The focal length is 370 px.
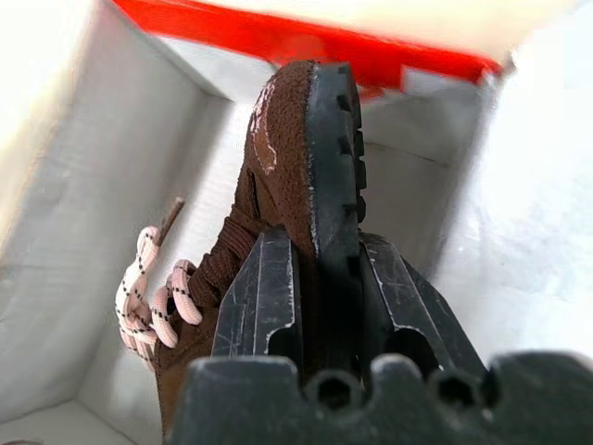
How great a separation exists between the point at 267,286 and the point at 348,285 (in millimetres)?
20

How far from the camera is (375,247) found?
83 mm

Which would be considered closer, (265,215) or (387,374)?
(387,374)

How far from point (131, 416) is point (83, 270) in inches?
3.72

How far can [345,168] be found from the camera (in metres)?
0.085

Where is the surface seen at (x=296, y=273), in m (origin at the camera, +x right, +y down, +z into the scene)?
(0.001, 0.010, 0.072)

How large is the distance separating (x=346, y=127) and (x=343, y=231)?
0.085 feet

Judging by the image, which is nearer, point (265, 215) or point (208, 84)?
point (265, 215)

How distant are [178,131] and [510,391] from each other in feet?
0.673

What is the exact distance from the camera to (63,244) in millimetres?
200

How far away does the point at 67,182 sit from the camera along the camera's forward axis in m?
0.204

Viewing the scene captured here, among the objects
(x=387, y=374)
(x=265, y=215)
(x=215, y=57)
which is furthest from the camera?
(x=215, y=57)

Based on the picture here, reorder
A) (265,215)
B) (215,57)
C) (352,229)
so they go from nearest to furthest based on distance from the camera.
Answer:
1. (352,229)
2. (265,215)
3. (215,57)

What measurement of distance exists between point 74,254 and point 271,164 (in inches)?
6.27

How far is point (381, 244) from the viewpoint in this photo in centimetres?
8.5

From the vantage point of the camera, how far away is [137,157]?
0.202 metres

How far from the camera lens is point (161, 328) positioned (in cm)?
12.1

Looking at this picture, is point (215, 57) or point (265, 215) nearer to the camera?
point (265, 215)

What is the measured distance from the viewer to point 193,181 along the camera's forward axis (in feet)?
0.727

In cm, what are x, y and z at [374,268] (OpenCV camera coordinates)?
(1.7, 1.0, 7.4)

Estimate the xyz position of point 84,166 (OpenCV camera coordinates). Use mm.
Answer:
(-115, -30, 203)

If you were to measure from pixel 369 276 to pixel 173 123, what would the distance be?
17.4 cm

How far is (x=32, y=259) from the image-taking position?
203 mm
